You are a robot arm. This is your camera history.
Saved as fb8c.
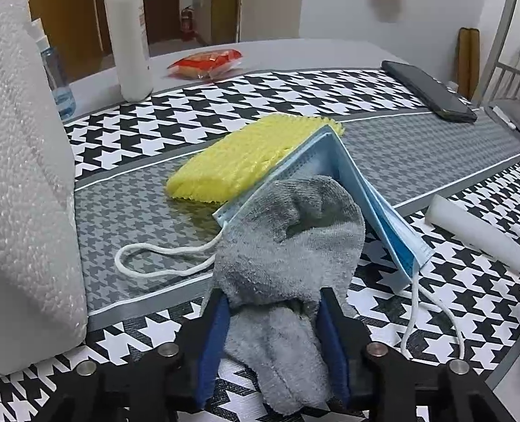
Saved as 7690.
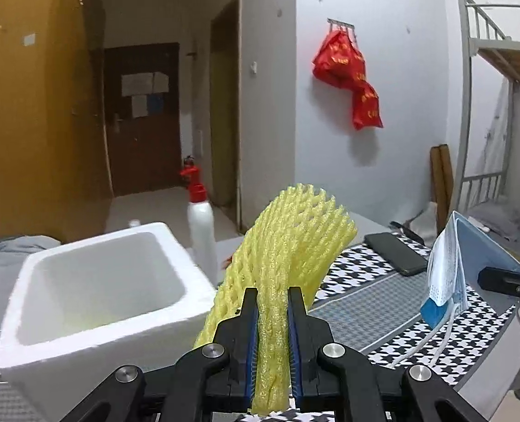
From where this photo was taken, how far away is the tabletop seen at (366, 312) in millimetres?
387 mm.
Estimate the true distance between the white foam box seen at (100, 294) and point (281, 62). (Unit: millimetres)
1559 mm.
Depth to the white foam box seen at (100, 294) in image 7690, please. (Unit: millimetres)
279 mm.
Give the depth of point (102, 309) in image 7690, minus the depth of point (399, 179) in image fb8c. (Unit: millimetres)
87 mm.
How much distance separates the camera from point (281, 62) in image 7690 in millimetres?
1472 mm.
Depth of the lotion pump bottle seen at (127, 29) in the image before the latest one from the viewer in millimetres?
208 mm.
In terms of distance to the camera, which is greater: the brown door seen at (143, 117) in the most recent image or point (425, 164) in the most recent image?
The brown door seen at (143, 117) in the most recent image.
